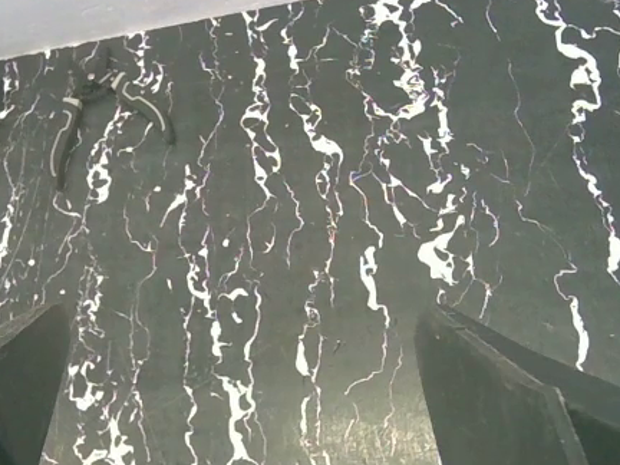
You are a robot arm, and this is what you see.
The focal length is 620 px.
### the spot at (x=246, y=49) or the spot at (x=348, y=257) nearer to camera
Tell me briefly.
The spot at (x=348, y=257) is nearer the lens.

### Say how far the spot at (x=246, y=49) is from the spot at (x=511, y=408). Measure in millimetres. Tell me briefly.
It comes to 566 millimeters.

### am i right that the spot at (x=511, y=408) is further from camera than the spot at (x=530, y=26)
no

### Camera distance of the spot at (x=365, y=455) (millimetres)? Tell me briefly.
The depth is 445 millimeters.

### what depth is the spot at (x=49, y=240) at
Measure in millimetres. Tell me briefly.
Looks like 564 millimeters.

### What's the depth of the spot at (x=296, y=15) in this frame (millimetres)? Tell me briefly.
624 millimeters.

